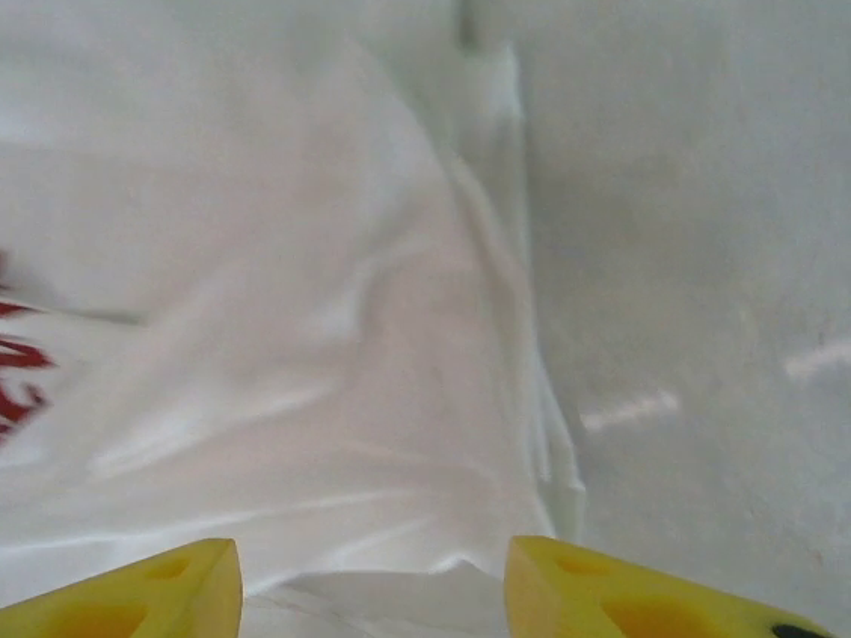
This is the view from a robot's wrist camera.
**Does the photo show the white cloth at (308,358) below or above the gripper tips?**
above

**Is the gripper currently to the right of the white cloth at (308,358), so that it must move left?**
yes

